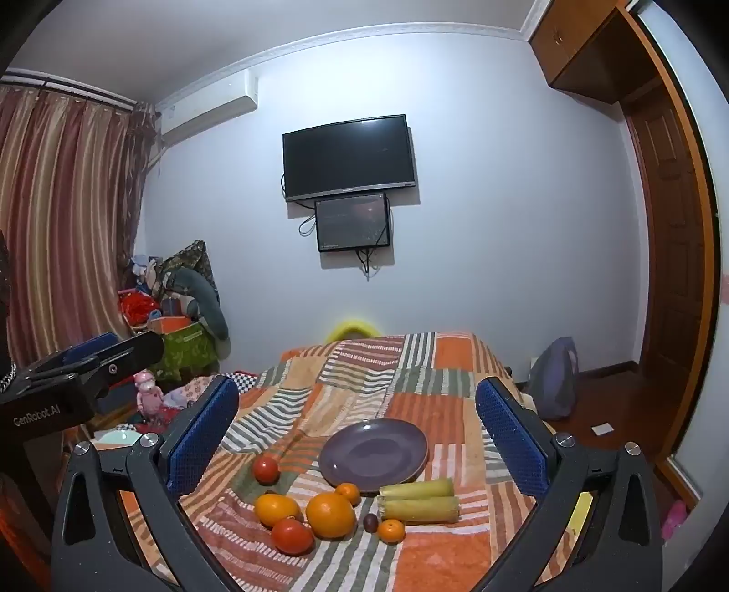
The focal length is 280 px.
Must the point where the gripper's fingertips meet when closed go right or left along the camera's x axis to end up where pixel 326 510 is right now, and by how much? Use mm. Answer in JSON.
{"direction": "left", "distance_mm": 38}

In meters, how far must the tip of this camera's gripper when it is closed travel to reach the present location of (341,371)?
0.647

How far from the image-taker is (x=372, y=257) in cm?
153.9

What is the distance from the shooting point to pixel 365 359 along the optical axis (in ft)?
2.661

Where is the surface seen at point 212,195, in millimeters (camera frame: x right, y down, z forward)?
(-974, -724, 1632)

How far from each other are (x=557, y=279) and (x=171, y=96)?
320.3 centimetres

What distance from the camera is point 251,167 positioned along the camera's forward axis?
5.111 feet

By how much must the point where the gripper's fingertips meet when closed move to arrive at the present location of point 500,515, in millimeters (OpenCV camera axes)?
(192, 249, 129)

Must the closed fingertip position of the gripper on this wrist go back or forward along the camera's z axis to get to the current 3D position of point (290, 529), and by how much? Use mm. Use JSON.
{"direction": "forward", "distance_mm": 121}

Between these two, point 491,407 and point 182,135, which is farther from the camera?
point 182,135

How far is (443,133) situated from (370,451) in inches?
62.33

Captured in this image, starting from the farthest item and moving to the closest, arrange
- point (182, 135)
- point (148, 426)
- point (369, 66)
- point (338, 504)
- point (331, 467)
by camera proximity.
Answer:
point (182, 135)
point (369, 66)
point (148, 426)
point (331, 467)
point (338, 504)

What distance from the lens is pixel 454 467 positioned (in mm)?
377

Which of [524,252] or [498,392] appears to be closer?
[498,392]

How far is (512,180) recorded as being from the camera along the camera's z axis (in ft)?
4.329

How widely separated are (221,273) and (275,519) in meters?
1.709

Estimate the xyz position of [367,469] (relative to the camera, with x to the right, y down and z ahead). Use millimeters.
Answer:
(18, 284, 418)

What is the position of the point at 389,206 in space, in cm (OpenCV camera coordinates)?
(17.5, -50.9, 144.5)

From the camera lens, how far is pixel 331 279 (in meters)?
1.601

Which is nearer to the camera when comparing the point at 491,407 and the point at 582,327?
the point at 491,407

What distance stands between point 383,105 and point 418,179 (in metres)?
0.520

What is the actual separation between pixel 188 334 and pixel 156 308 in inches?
12.06

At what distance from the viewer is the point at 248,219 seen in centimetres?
161.9

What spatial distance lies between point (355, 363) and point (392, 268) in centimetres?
84.4

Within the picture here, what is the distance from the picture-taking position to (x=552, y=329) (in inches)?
55.95

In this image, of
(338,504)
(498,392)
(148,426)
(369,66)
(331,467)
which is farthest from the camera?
(369,66)

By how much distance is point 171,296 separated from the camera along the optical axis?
154.9cm
